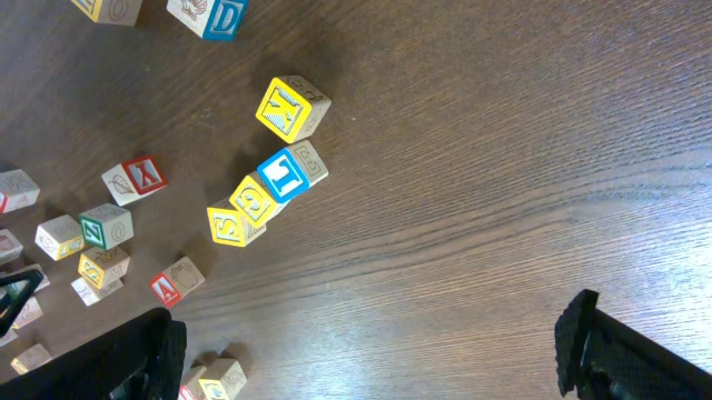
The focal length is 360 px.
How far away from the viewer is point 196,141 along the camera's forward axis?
0.29 m

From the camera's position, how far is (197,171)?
0.30m

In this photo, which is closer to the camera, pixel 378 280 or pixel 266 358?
pixel 378 280

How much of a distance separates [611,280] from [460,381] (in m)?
0.14

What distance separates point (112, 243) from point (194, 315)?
107 mm

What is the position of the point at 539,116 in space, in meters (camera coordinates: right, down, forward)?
(0.105, -0.047, 0.202)

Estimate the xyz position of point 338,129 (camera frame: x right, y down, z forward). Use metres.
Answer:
(-0.010, -0.047, 0.247)

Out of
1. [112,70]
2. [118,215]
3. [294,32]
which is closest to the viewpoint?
[294,32]

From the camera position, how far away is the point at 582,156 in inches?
7.93

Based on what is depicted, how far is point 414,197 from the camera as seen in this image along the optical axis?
245 mm

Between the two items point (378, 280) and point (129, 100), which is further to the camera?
point (129, 100)

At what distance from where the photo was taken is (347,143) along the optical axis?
24.8cm

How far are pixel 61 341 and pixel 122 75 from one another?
0.43 m

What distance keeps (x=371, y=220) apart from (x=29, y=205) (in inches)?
15.81

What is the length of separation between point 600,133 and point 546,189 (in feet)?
0.13

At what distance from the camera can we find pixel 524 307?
24.5 cm

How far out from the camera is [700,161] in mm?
184

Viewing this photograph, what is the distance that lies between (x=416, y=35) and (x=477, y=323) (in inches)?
7.94

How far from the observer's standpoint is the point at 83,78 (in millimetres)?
314

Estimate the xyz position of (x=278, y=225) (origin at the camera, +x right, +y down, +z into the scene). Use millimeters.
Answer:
(-60, 21, 295)

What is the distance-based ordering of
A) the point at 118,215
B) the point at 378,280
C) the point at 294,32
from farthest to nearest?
1. the point at 118,215
2. the point at 378,280
3. the point at 294,32

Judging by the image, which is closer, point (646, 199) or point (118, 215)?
point (646, 199)

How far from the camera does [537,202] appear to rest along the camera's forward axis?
21.9 cm
